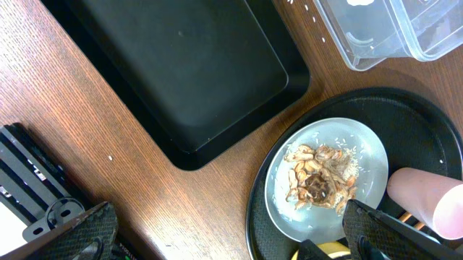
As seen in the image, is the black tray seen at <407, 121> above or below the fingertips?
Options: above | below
above
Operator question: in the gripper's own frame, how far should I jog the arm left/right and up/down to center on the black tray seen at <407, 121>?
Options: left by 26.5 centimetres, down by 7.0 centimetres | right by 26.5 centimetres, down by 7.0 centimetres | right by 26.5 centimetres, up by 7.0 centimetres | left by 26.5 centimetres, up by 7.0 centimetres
right by 26.5 centimetres, down by 7.0 centimetres
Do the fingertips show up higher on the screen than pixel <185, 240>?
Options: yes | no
yes
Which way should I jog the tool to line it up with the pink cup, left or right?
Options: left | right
right
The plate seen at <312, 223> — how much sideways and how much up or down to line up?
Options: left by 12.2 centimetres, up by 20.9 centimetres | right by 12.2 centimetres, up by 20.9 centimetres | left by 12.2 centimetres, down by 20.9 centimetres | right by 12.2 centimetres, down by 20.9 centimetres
right by 12.2 centimetres, down by 20.9 centimetres
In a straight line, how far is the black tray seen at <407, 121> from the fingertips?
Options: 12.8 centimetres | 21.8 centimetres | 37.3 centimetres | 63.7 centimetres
37.3 centimetres
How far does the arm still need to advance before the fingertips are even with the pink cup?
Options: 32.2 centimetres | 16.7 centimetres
16.7 centimetres
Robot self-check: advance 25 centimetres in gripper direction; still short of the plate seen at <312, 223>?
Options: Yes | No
No
